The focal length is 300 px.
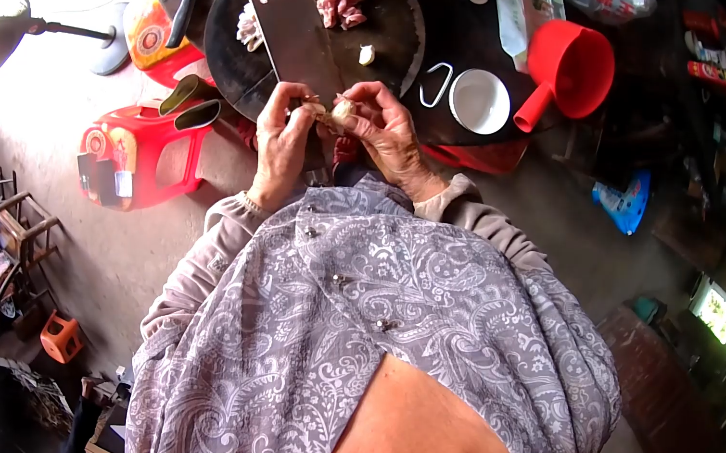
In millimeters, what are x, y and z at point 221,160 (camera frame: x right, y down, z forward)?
(-612, -294, 1170)

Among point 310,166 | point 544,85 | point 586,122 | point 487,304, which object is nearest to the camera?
point 487,304

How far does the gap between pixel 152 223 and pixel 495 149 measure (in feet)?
5.088

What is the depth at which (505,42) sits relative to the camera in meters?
0.467

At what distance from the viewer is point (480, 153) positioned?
856 mm

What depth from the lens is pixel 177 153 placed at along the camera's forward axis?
3.685 feet

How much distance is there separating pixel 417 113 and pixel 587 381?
0.474m

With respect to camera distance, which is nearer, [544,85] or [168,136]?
[544,85]

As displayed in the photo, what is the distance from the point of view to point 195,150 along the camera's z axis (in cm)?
101.7

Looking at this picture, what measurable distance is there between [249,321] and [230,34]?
1.514ft

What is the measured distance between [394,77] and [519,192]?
4.288 feet

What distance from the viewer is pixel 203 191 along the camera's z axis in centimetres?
121.4

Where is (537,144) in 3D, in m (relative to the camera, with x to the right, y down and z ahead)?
(0.928, -0.434, 1.328)

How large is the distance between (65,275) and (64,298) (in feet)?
1.007

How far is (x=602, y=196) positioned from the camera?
136.2 cm

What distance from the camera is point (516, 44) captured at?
1.480ft

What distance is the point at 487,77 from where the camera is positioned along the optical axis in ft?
1.523

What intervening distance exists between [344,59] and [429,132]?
20.4 cm

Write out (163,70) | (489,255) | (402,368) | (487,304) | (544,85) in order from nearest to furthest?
(402,368) < (487,304) < (489,255) < (544,85) < (163,70)

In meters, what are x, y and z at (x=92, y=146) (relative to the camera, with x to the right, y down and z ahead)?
(-0.860, -0.279, 0.633)

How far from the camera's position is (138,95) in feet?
3.179

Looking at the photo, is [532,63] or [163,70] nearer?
[532,63]

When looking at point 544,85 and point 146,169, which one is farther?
point 146,169
